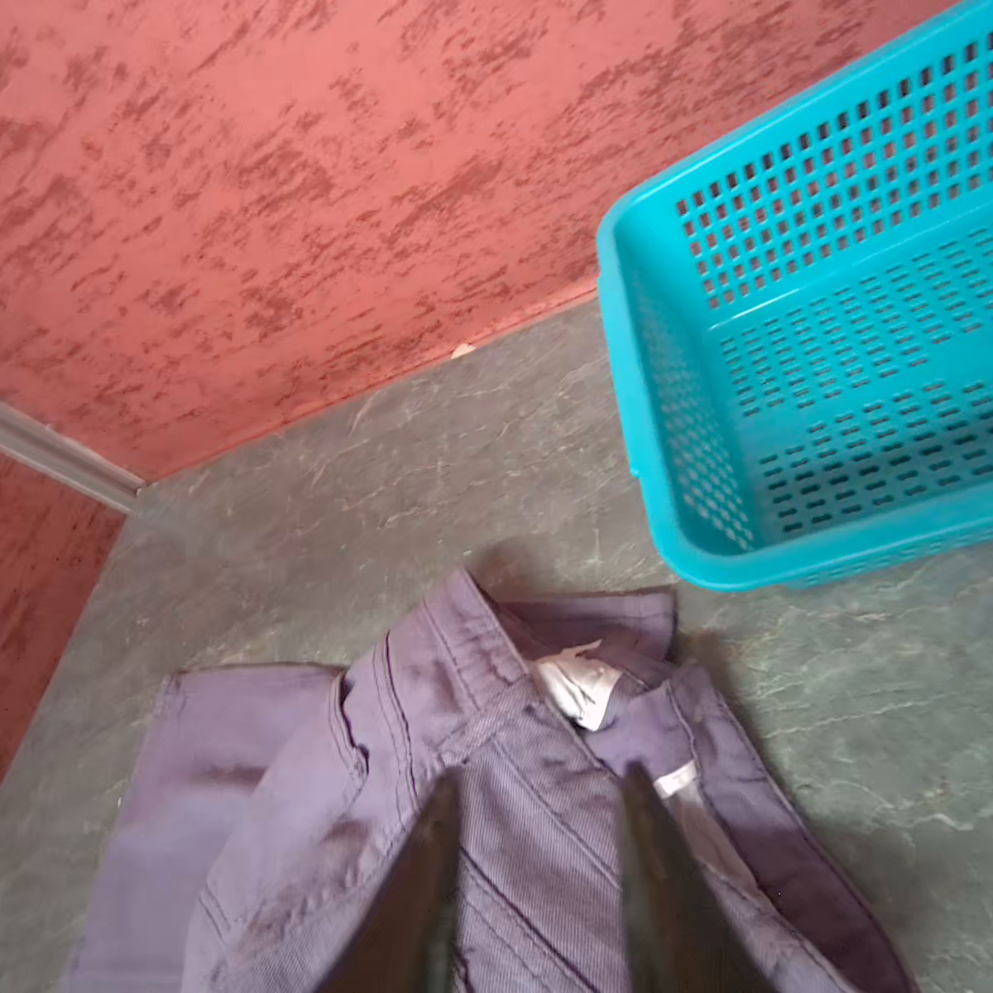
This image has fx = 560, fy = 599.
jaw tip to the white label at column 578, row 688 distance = 7 in
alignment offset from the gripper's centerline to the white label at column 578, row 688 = right 1 in, down 5 in
